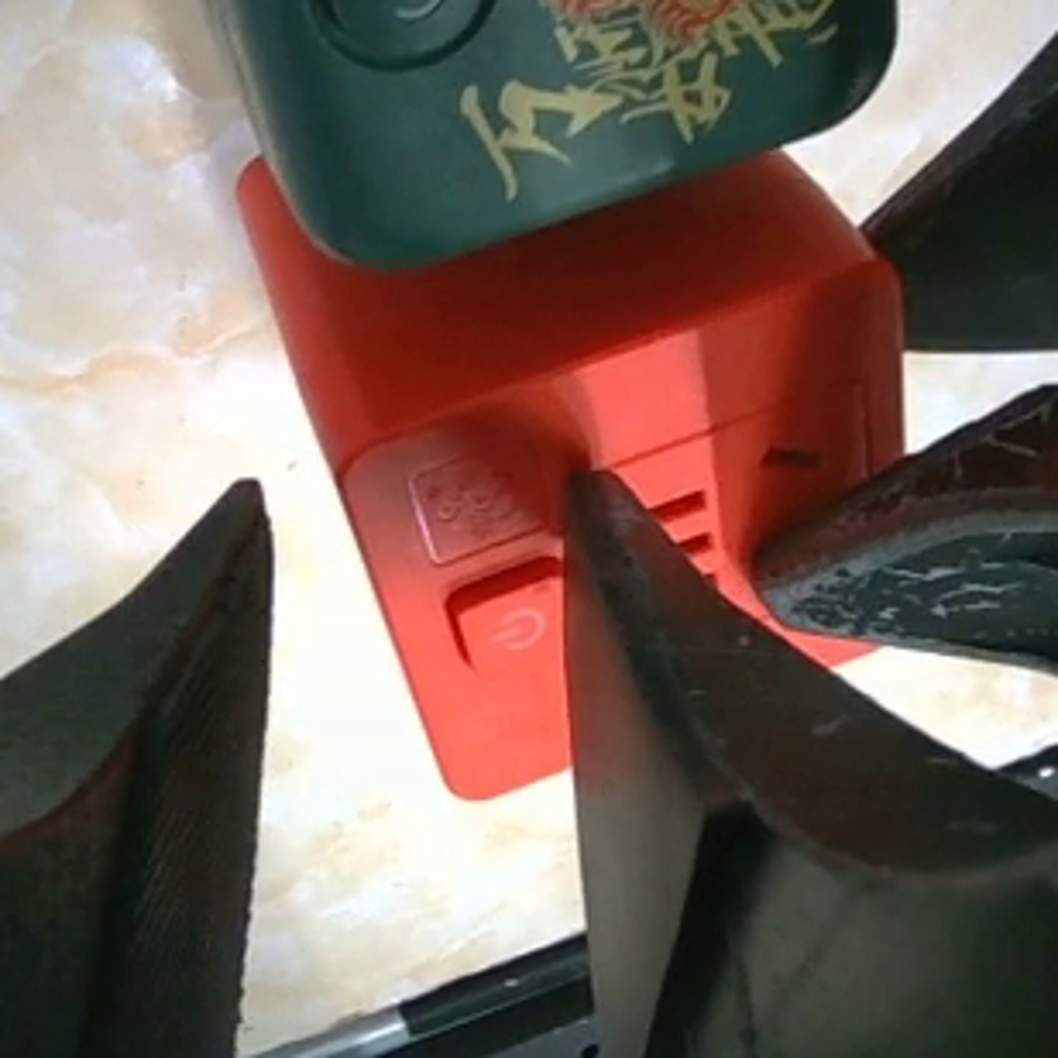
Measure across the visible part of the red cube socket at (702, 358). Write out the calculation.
Real size ≈ 6.0 cm
Opposite edges: (341, 492), (898, 286)
Size in the image = √((898 − 341)² + (492 − 286)²) = 594 px
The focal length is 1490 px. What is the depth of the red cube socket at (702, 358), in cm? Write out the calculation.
Depth = focal length × real size / size in the image = 1490 × 6.0 / 594 = 15.1 cm
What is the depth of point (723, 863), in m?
0.061
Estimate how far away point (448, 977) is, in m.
0.339
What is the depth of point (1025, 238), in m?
0.156
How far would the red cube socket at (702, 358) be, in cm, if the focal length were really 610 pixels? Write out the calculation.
Depth = focal length × real size / size in the image = 610 × 6.0 / 594 = 6.2 cm
